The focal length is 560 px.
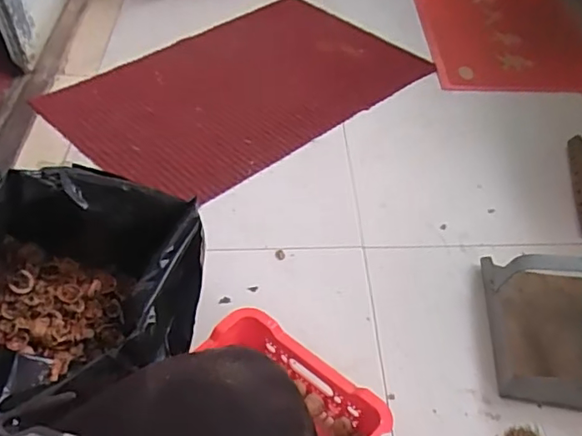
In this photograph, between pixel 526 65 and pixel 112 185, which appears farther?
pixel 526 65

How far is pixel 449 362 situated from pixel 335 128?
0.621 meters

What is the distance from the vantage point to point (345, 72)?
142.3cm

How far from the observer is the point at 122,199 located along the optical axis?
0.665 m

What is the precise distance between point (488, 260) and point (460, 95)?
1.903 ft

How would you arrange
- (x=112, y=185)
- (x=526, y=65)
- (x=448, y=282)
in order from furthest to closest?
1. (x=526, y=65)
2. (x=448, y=282)
3. (x=112, y=185)

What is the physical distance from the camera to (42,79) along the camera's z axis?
4.712ft

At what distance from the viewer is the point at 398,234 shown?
1.055m

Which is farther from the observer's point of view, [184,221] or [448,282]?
[448,282]

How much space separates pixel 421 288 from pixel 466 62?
2.685 ft

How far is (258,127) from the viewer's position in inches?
50.59

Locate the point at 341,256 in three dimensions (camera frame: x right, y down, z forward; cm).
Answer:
(9.3, 7.4, 101.9)

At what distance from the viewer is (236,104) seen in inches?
52.28

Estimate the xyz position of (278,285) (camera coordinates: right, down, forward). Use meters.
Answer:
(-0.020, 0.121, 0.970)

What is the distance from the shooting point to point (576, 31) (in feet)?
5.239

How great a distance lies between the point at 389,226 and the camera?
1.064 metres

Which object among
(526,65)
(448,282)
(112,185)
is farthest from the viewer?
(526,65)

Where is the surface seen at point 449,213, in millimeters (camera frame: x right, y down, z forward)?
(308, -3, 1089)

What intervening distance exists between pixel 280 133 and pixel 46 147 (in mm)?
516

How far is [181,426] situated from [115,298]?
501 mm

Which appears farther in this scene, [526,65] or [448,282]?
[526,65]

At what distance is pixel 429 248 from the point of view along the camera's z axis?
102.9 cm

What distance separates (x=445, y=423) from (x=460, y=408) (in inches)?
1.31
